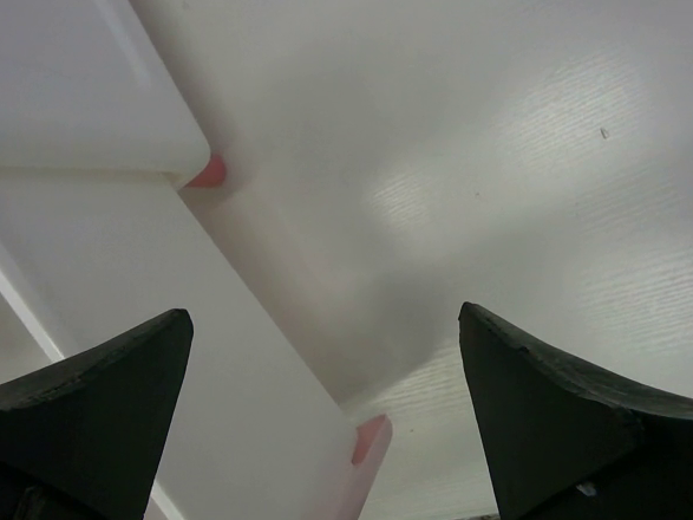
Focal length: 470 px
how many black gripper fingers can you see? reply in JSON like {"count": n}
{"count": 2}
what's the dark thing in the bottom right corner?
It looks like one of the gripper's own black fingers.
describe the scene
A pale, glossy surface fills much of the view, with soft reflections and a few small specks on it. On the left is a white plastic-looking object with straight edges and some pink or red parts at its corners. Two black gripper fingers reach in from the bottom corners.
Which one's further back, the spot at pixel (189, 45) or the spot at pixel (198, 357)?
The spot at pixel (189, 45)
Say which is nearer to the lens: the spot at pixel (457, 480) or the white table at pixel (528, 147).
The white table at pixel (528, 147)
